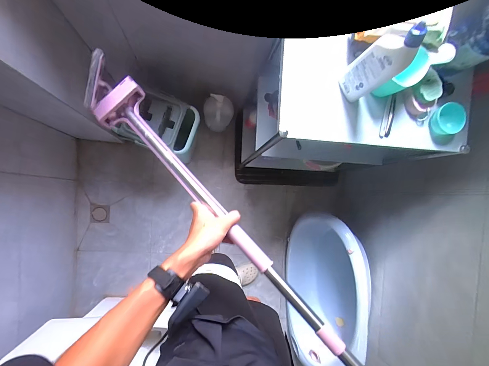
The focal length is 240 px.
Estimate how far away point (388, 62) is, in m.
0.54
